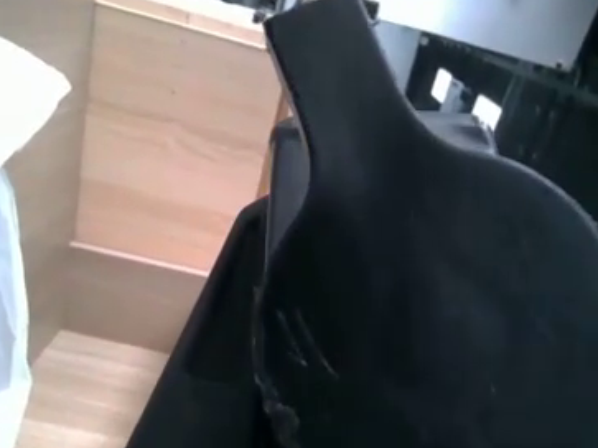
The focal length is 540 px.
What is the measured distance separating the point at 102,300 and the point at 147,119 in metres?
0.262

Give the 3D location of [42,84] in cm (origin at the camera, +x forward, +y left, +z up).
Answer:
(33.5, 15.6, 8.5)

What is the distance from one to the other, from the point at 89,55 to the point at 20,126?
0.399 meters

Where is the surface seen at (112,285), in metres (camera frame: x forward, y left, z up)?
(0.754, 0.258, -0.086)

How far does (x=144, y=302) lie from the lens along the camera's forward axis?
0.761m

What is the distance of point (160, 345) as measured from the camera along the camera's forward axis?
77.7cm

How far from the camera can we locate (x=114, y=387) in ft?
2.281

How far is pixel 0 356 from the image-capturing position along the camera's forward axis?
43.5 cm

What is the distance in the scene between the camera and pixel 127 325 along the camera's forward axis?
30.40 inches

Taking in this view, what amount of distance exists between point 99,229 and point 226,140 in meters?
0.217

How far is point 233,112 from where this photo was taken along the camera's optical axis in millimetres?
697

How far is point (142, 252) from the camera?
757 millimetres

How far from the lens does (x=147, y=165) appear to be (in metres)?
0.719

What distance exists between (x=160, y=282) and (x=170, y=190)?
13.0cm

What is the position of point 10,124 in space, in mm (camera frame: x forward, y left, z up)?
(307, 161, 56)

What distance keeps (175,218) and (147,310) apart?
14.0 cm

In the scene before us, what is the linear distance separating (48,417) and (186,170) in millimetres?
343

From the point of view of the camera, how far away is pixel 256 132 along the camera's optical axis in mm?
704
